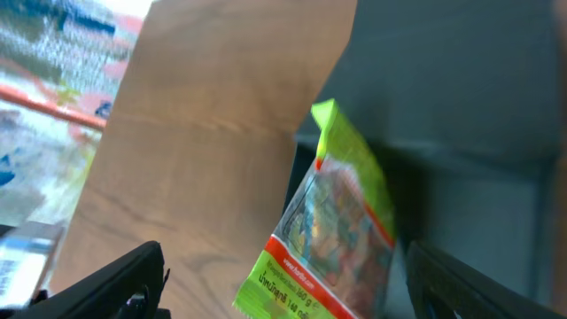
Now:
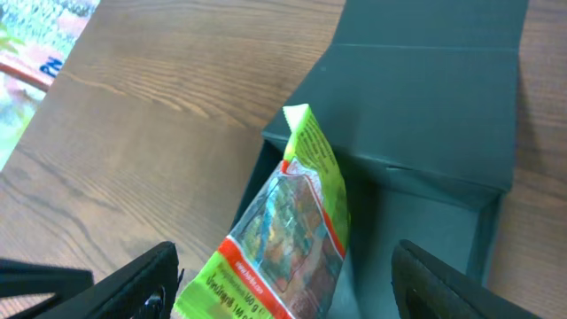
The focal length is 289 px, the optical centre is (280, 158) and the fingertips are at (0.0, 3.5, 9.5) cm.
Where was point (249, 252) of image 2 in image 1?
[295, 249]
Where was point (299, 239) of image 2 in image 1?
[344, 233]
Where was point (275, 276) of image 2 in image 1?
[324, 270]
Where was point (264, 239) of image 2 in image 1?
[308, 236]
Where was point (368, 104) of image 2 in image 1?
[396, 91]
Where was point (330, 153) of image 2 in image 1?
[364, 145]
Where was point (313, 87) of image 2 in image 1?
[337, 84]
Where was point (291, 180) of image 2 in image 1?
[327, 176]
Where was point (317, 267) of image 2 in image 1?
[366, 259]
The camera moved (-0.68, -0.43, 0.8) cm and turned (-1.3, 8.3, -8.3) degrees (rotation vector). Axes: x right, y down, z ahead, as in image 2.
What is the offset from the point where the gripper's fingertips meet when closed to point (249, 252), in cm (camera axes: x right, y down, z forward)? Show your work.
Same point in image 1: (295, 249)
Lens distortion: small, but the parallax is too slight for a reliable depth
Estimated depth ≈ 15.1 cm
Right of the camera = (x − centre x) × depth / focal length = (249 − 280) × 15.1 / 289 = -1.6 cm
Down from the camera = (y − centre y) × depth / focal length = (252 − 158) × 15.1 / 289 = 4.9 cm
Offset = (right, down, depth) − fingertips = (-1.6, 4.9, 15.1) − (0.0, 3.5, 9.5) = (-1.6, 1.4, 5.6) cm
Between the fingers? no
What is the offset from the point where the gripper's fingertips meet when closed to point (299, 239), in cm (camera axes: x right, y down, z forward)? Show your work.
Same point in image 1: (344, 233)
Lens distortion: small
Corrected for the turn = (344, 233) rotated by (1.3, -8.3, 8.3) degrees = (290, 230)
Parallax in x = 290 − 299 = -9 px, too small to triangulate
Estimated depth ≈ 19.0 cm
Right of the camera = (x − centre x) × depth / focal length = (299 − 280) × 19.0 / 289 = 1.2 cm
Down from the camera = (y − centre y) × depth / focal length = (239 − 158) × 19.0 / 289 = 5.3 cm
Offset = (right, down, depth) − fingertips = (1.2, 5.3, 19.0) − (0.0, 3.5, 9.5) = (1.2, 1.8, 9.5) cm
Between the fingers? no
